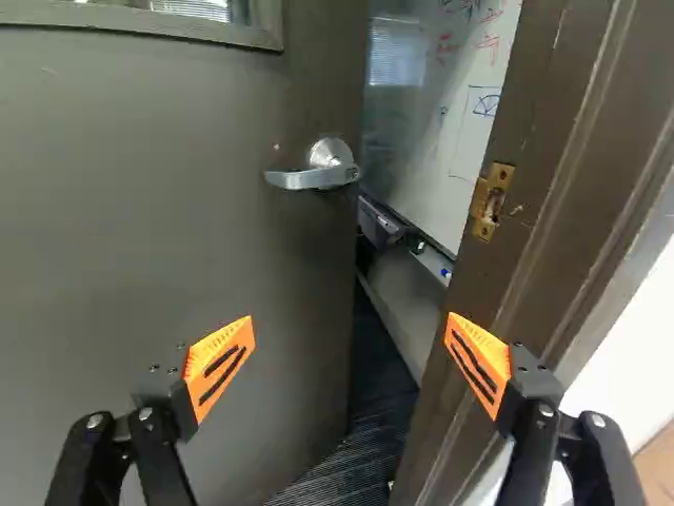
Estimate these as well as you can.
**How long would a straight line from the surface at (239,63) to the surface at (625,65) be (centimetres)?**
About 35.7 centimetres.

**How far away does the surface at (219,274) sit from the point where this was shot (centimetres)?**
About 40.0 centimetres.

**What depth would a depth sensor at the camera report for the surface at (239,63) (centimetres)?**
About 30.2 centimetres.

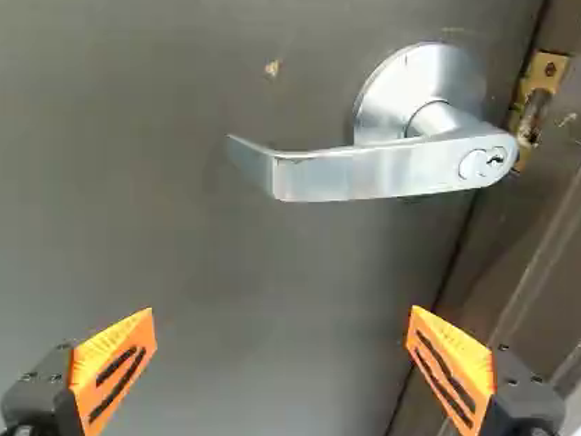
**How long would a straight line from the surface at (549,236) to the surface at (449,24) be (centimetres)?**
About 13.0 centimetres.

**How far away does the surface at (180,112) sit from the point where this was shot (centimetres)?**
About 15.9 centimetres.

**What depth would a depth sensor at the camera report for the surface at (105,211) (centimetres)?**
About 17.4 centimetres.

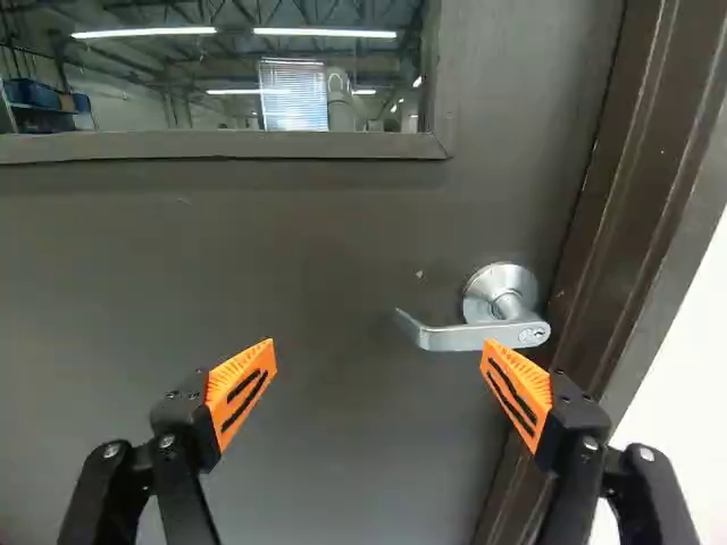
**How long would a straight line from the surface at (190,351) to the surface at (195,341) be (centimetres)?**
About 1.6 centimetres.

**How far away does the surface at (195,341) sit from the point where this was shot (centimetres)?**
About 29.3 centimetres.

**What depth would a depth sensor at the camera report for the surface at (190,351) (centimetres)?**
About 29.8 centimetres.

